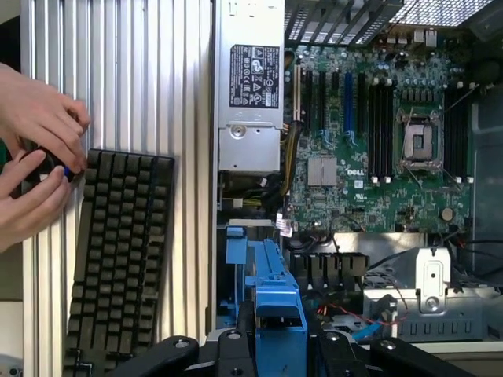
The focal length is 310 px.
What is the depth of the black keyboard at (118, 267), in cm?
43.8
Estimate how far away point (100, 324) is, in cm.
44.0
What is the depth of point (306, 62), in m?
0.471
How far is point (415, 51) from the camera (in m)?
0.481
